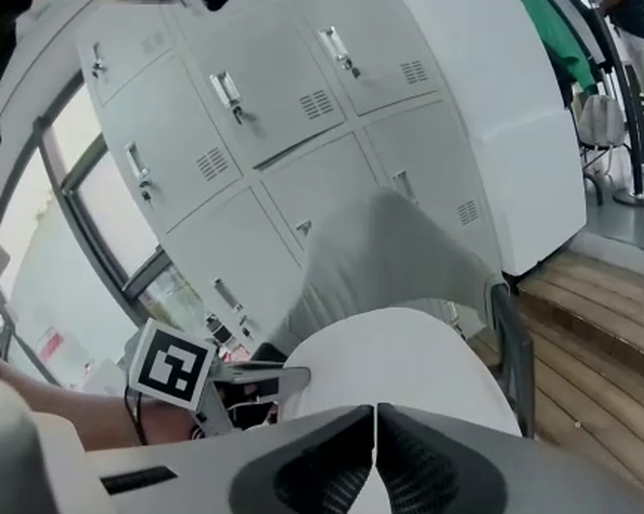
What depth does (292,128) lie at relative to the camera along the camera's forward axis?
1.794 ft

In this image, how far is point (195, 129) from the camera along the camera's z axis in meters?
0.532

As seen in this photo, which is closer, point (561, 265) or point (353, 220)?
point (353, 220)

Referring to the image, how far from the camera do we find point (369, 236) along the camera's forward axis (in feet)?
1.604

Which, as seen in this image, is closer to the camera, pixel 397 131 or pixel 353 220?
pixel 353 220

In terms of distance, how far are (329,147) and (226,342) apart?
1150 millimetres

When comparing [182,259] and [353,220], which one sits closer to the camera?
[353,220]

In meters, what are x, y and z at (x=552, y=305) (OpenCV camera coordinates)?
(0.804, 0.143, 0.525)

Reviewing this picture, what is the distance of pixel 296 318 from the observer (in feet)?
1.764

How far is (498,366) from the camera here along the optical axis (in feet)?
0.981

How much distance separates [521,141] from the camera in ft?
1.637

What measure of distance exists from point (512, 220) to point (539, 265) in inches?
14.64

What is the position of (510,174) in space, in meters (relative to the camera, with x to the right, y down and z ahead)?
(0.548, -0.278, 0.525)

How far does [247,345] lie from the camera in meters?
0.652

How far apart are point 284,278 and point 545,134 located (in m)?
0.960

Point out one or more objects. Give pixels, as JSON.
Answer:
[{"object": "cushion", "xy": [391, 357]}]

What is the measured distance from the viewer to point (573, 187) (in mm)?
530

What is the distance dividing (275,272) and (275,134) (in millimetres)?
353
